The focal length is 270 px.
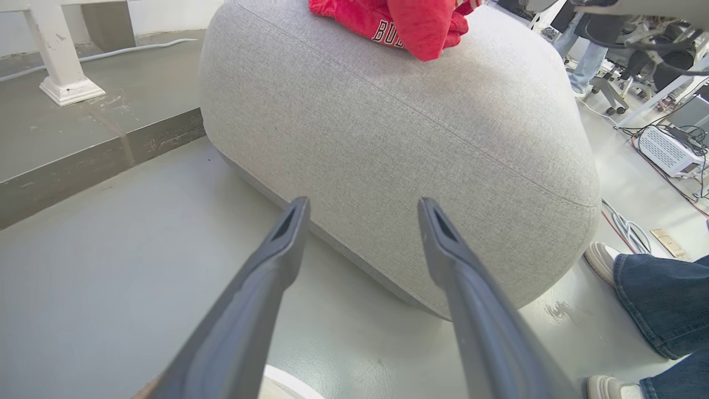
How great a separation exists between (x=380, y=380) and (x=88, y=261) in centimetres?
44.3

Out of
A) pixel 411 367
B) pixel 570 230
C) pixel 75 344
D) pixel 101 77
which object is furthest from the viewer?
pixel 101 77

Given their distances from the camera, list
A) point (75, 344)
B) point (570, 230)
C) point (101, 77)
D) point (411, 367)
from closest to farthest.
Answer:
1. point (570, 230)
2. point (75, 344)
3. point (411, 367)
4. point (101, 77)

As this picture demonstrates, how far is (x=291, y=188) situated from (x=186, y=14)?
0.706 metres

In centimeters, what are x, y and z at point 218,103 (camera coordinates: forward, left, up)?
(37.2, 18.9, 12.2)

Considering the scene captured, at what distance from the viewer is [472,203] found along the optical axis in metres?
0.268

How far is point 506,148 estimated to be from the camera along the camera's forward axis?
0.265 m

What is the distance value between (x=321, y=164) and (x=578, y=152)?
28.8cm

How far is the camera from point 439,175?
0.271 meters

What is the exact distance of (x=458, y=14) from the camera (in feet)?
0.975

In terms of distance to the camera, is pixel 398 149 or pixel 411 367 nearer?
pixel 398 149

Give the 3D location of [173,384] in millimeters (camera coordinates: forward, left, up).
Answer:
(49, 34, -36)

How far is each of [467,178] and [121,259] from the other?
1.548 ft

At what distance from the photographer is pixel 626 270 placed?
63.3 cm

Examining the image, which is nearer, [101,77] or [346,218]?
[346,218]

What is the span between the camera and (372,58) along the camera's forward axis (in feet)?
0.956

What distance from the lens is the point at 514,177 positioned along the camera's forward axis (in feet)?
0.848

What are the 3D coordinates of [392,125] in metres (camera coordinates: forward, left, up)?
(0.276, -0.039, 0.067)

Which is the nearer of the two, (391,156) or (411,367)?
(391,156)

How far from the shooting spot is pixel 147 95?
0.508 m

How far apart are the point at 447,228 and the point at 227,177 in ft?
1.730

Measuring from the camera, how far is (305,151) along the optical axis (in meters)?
0.327

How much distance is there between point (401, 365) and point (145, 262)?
408mm
